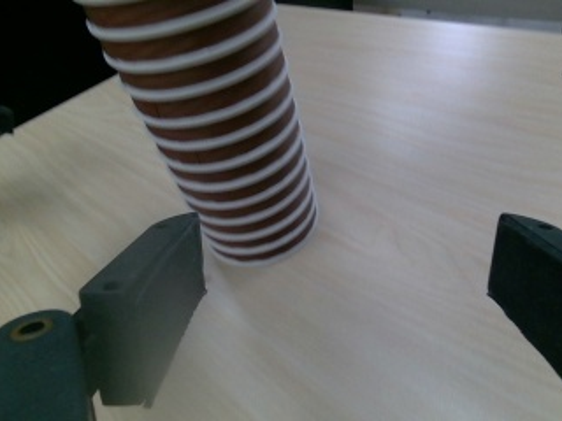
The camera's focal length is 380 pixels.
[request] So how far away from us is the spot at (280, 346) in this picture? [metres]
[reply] Approx. 0.221 metres
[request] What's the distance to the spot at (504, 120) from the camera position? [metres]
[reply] Approx. 0.321 metres
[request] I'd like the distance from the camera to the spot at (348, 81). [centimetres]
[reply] Approx. 42.4 centimetres
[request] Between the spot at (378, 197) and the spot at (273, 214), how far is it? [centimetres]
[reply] Approx. 9.5 centimetres
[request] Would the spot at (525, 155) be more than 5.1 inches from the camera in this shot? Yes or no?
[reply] Yes
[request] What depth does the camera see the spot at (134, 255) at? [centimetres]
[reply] Approx. 8.0 centimetres
